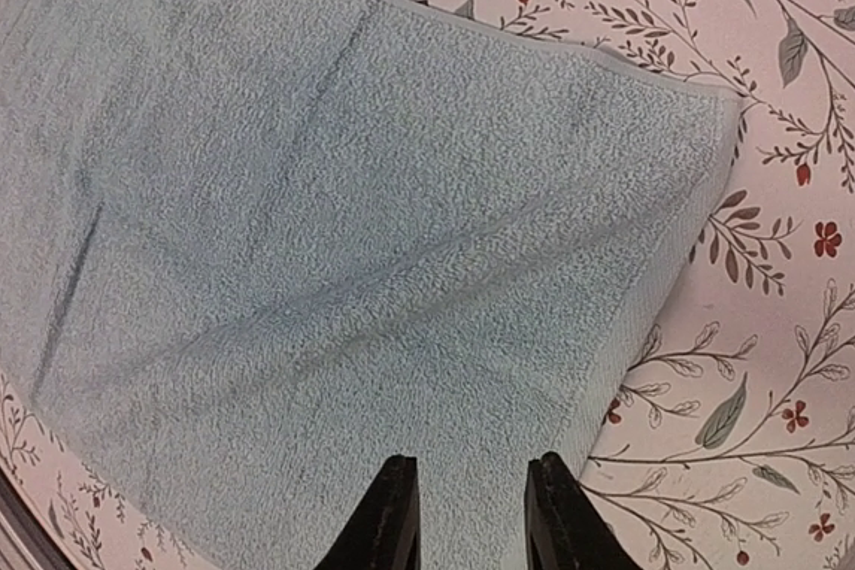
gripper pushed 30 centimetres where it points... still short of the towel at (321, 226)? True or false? false
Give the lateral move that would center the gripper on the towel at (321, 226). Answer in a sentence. The left-right offset of the towel at (321, 226) with respect to the end effector is 6.3 centimetres left.
